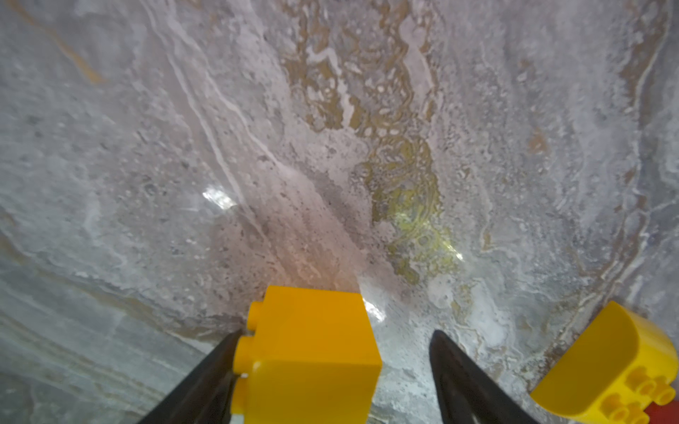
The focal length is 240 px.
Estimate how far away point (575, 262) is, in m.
0.108
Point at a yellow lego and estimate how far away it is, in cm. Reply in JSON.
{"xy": [309, 361], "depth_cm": 6.8}
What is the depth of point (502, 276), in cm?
10.6
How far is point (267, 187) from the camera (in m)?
0.083
